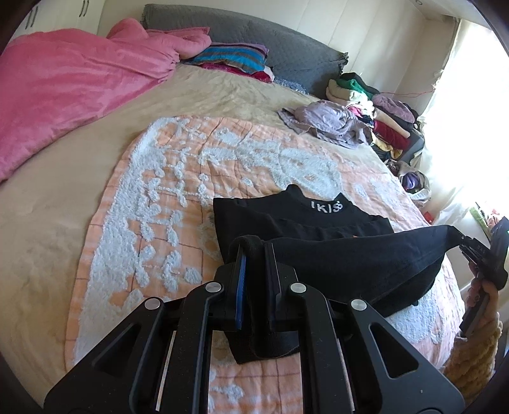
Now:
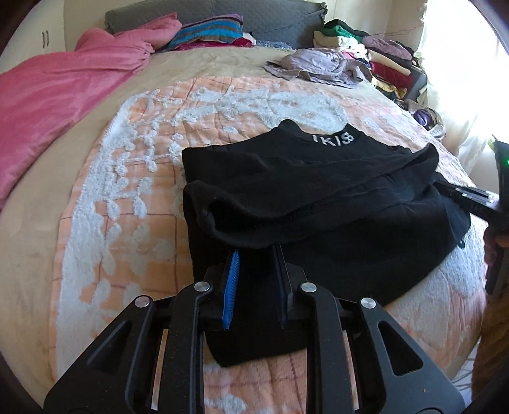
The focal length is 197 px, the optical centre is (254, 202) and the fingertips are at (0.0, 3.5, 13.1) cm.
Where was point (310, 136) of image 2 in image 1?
[309, 201]
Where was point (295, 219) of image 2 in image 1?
[290, 261]
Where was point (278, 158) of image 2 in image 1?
[286, 221]
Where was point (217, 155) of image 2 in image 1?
[241, 210]
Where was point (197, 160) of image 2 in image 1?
[225, 213]
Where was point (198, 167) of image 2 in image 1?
[227, 219]
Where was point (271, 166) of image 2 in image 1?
[281, 227]
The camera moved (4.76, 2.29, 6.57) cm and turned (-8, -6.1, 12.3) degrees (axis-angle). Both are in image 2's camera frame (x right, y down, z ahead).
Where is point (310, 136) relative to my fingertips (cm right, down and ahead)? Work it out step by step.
Match in image 1: (309, 201)
Lens distortion: too large to triangulate
Depth by eye ≈ 26.5 cm
Right of the camera ≈ 8.1 cm
Down from the camera ≈ -9.7 cm
From the fingertips = (right, down, depth) - fingertips = (8.1, -9.7, 26.5) - (0.0, 3.5, 13.1) = (8.1, -13.2, 13.4) cm
Would closing now pinch that exact spot? no
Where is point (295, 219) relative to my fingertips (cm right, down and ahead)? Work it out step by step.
Match in image 1: (290, 261)
Lens distortion: too large to triangulate
Depth by eye ≈ 14.3 cm
Right of the camera = (x - centre x) * depth / focal length = (295 - 254) * 14.3 / 197 = 3.0 cm
Down from the camera = (y - centre y) * depth / focal length = (219 - 202) * 14.3 / 197 = 1.2 cm
From the fingertips = (right, down, depth) - fingertips = (3.0, 1.2, 14.3) - (0.0, 3.5, 13.1) = (3.0, -2.3, 1.2) cm
Would closing now pinch that exact spot? no
